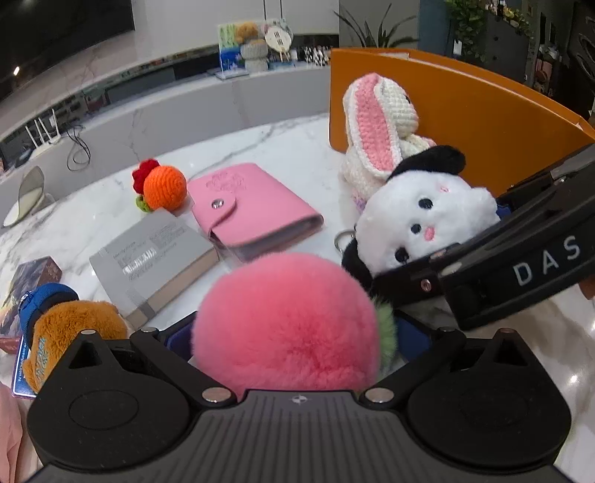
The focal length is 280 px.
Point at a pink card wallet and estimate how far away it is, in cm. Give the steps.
Location: (245, 207)
Edge pixels: (200, 229), (294, 193)
Size in the image = sqrt((294 - 200)**2 + (229 - 193)**2) = 101 px
True size ~ 7.9 cm
Depth = focal length * true size / size in the image = 280 * 7.9 / 101 = 21.9 cm
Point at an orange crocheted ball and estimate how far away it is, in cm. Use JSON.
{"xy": [163, 187], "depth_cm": 21.6}
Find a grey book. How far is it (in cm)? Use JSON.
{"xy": [152, 256], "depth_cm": 18.0}
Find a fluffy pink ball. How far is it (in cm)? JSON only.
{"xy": [290, 319], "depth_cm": 9.2}
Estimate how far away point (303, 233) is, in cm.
20.6
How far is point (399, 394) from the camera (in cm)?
6.1
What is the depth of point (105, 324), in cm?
11.1
